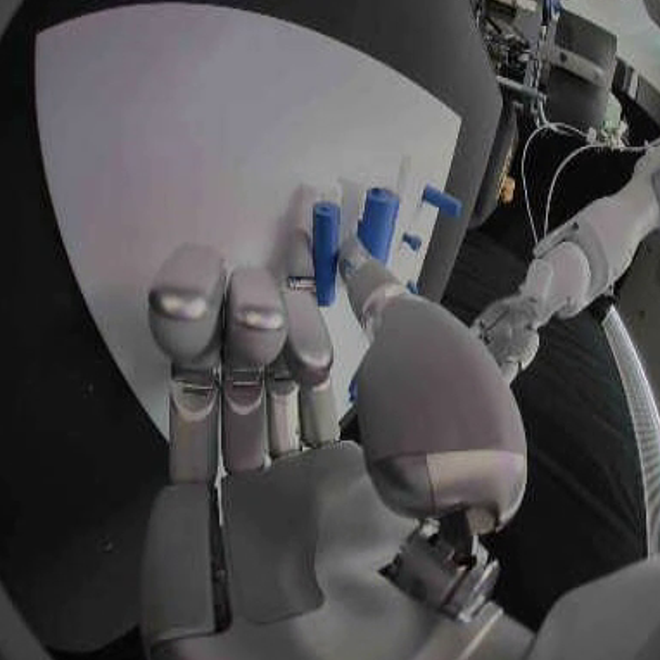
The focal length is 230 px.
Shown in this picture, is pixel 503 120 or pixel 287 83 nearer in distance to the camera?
pixel 287 83

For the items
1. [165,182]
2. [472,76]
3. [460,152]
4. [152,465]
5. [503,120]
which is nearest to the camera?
[165,182]

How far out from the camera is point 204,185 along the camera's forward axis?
0.264ft

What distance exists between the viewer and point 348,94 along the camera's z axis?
10.6 centimetres

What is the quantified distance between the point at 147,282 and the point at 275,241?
0.07 meters

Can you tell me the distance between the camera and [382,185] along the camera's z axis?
0.563 feet

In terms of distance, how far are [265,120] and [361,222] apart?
8.1cm

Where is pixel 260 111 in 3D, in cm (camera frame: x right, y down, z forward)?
(-3.1, -7.5, 8.0)

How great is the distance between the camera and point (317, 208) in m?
0.12

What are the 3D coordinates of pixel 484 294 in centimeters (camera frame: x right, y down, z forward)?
(117.0, -20.1, 152.0)

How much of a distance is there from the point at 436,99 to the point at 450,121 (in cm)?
5.5

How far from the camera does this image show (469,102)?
0.786 feet

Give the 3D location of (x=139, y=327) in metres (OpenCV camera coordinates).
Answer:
(-0.086, 0.000, 0.084)

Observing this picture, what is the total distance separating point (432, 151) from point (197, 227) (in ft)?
0.79

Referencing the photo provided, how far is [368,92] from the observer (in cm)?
11.5

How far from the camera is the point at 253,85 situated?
72 mm

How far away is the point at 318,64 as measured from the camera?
3.35 inches

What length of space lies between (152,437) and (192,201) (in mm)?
117

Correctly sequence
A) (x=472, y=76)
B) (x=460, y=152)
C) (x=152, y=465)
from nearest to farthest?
(x=152, y=465)
(x=472, y=76)
(x=460, y=152)

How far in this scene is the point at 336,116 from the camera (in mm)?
109

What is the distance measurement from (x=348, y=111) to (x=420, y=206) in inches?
6.44

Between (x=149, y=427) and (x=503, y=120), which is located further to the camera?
(x=503, y=120)

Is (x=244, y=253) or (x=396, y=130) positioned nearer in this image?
(x=244, y=253)
